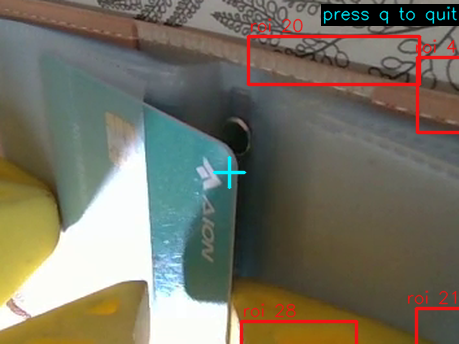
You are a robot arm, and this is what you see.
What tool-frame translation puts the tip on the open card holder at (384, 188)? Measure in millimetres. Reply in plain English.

Looks like 27 mm to the right, 33 mm up and 12 mm back.

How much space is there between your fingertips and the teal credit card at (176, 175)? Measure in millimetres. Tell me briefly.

approx 27 mm

